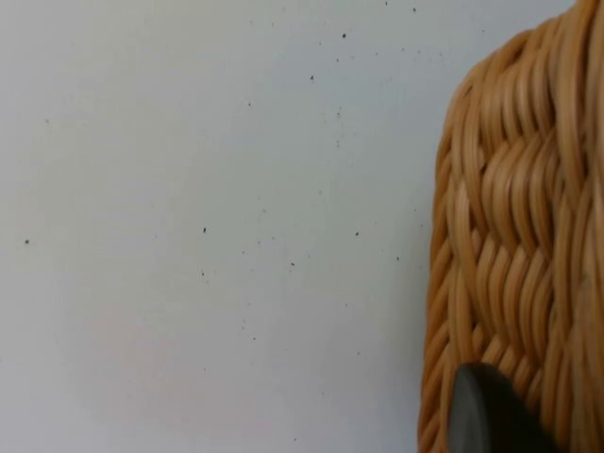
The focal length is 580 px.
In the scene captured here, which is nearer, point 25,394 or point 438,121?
point 25,394

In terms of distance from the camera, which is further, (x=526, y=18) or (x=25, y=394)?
(x=526, y=18)

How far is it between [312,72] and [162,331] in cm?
10.7

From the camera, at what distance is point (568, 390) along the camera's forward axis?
114mm

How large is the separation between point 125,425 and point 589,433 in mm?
134

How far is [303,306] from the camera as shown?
0.209 meters

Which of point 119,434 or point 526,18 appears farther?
point 526,18

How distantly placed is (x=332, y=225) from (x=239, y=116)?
2.03 inches

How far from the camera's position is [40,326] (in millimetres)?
169

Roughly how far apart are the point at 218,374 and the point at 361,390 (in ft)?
0.190

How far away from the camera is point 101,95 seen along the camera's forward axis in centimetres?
17.6

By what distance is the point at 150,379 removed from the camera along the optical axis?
0.186m

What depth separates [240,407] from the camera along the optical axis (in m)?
0.203

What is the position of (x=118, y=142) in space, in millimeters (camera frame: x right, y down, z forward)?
(-58, -29, 179)

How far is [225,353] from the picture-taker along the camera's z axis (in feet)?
0.654

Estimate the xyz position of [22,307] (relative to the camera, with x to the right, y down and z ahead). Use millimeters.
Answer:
(-80, 20, 166)

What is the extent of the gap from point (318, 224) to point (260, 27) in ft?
0.237

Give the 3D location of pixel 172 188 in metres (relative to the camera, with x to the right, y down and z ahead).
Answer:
(-0.043, -0.016, 0.188)

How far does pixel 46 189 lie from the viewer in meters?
0.169

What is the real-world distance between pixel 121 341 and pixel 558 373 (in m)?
0.127

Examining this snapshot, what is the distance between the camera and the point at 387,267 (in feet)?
0.743
